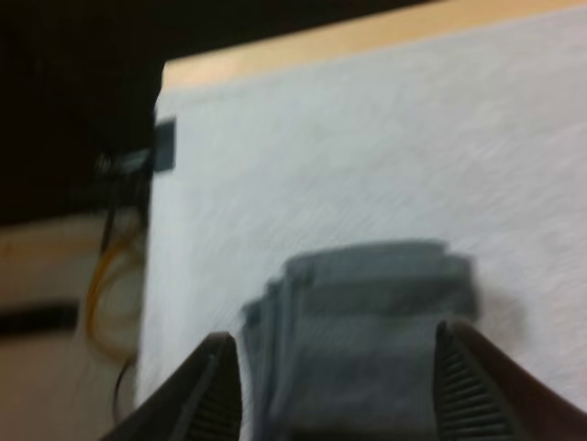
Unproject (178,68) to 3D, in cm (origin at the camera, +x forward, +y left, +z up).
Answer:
(71.0, 16.1, 20.5)

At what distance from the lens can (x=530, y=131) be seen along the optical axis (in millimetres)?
538

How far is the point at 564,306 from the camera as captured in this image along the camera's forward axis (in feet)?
1.44

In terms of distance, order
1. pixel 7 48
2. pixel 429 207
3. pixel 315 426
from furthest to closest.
pixel 7 48 → pixel 429 207 → pixel 315 426

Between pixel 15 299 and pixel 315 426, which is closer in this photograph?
pixel 315 426

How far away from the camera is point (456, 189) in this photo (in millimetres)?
521

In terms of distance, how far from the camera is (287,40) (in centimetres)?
69.2

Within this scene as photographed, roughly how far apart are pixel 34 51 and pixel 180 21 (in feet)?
0.86

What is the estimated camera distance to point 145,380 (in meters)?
0.48

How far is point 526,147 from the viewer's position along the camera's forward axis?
0.53 metres

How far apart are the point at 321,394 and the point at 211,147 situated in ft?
1.04

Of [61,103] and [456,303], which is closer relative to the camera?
[456,303]

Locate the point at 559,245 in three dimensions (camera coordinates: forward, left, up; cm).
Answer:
(46.8, -21.1, -1.3)

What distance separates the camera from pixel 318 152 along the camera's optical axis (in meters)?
0.58

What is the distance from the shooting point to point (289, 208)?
1.807 feet

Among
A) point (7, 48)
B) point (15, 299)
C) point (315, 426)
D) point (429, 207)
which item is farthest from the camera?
point (15, 299)

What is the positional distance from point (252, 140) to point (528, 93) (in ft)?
0.94

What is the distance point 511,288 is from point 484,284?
21 millimetres

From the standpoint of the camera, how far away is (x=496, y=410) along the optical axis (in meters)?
0.08

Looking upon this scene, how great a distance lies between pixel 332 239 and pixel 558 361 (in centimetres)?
21.1

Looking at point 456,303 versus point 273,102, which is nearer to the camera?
point 456,303

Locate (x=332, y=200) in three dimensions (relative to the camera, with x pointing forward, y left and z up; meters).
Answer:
(0.545, -0.026, 0.029)

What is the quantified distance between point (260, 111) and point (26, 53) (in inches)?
20.45
